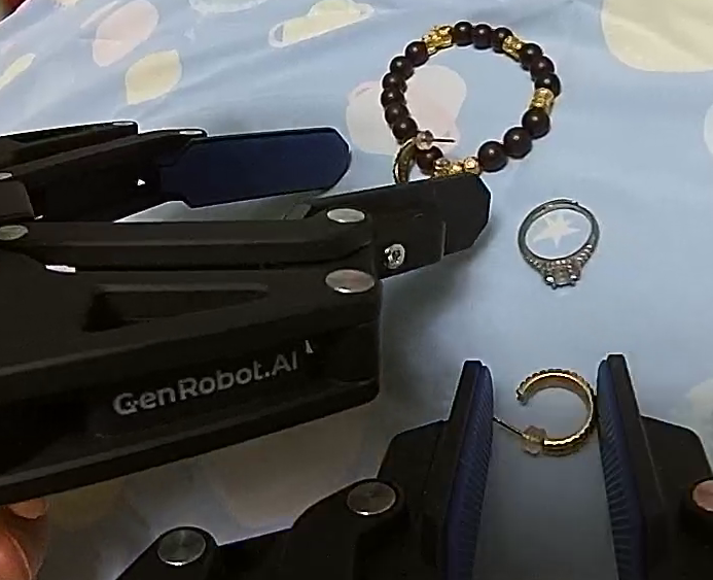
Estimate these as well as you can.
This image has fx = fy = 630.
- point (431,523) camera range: 8.2cm
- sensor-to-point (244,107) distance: 23.6cm
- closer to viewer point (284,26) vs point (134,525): point (134,525)
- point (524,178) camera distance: 16.3cm
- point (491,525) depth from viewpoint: 12.3cm
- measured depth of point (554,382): 13.2cm
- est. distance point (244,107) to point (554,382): 16.2cm
